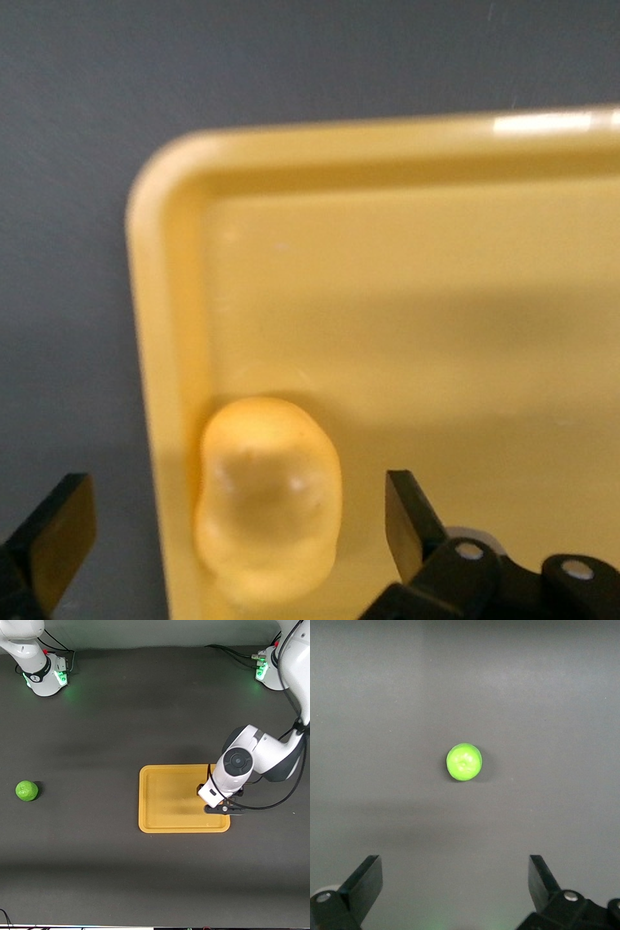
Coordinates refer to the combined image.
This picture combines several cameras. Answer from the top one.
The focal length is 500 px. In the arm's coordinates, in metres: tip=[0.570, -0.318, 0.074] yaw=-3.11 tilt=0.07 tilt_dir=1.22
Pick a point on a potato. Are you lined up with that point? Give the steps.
Potato: at (269, 499)
Spot straight below the gripper: (249, 456)
Error right in the image ≈ 0.008 m
Error up in the image ≈ -0.017 m
Image right, in the arm's axes = (cos(yaw), sin(yaw)) = (cos(-3.11), sin(-3.11)) = (-1.000, -0.032)
Image up, in the arm's axes = (-sin(yaw), cos(yaw)) = (0.032, -1.000)
Move = error right * image right + error up * image up = 0.008 * (-1.000, -0.032) + (-0.017) * (0.032, -1.000) = (-0.009, 0.017) m
Goal = tip + move = (0.570, -0.318) + (-0.009, 0.017) = (0.561, -0.301) m
Length of the move = sqrt((-0.009)^2 + 0.017^2) = 0.019 m
Lined up (within 0.02 m)? 0.019 < 0.02, so yes
